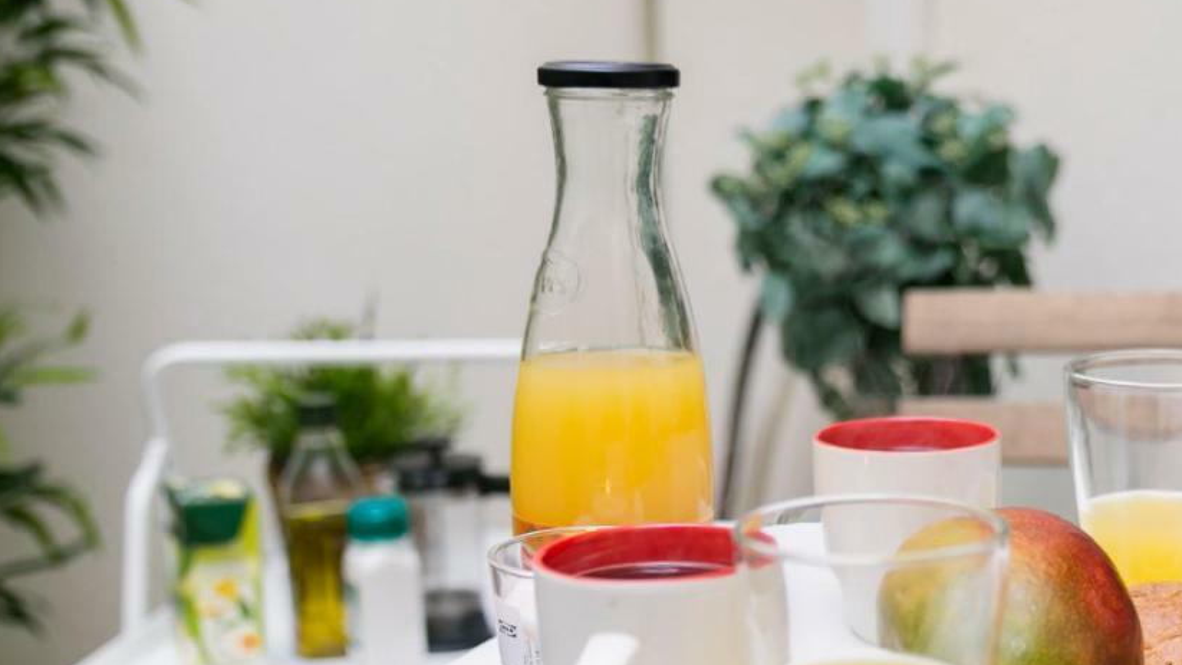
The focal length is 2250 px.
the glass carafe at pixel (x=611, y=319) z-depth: 1.112 meters
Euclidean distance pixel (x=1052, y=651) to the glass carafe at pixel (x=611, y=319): 0.325 meters
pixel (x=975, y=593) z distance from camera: 0.821 meters
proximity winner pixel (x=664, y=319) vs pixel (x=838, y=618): Pixel (x=838, y=618)
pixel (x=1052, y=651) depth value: 0.896 meters
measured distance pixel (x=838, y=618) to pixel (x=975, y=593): 0.051 meters
